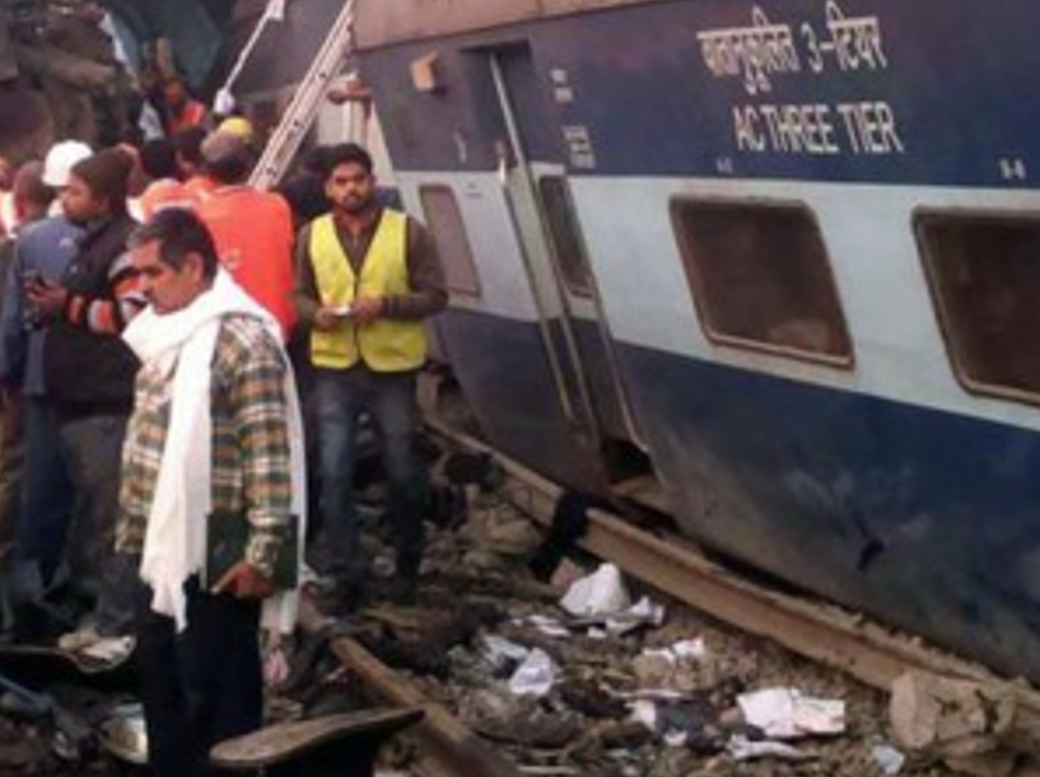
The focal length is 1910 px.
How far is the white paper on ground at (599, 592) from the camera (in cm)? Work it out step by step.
Opposite edges: (559, 599), (631, 599)
Physical size ≈ 29.9 cm
Size in pixels = 631 - 559 = 72 px
Depth = focal length · physical size / size in pixels = 1910 · 29.9 / 72 = 793.2 cm
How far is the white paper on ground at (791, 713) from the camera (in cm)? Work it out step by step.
Opposite edges: (739, 715), (847, 710)
Physical size ≈ 35.8 cm
Size in pixels = √((847 - 739)² + (715 - 710)²) = 108 px
Depth = focal length · physical size / size in pixels = 1910 · 35.8 / 108 = 633.1 cm
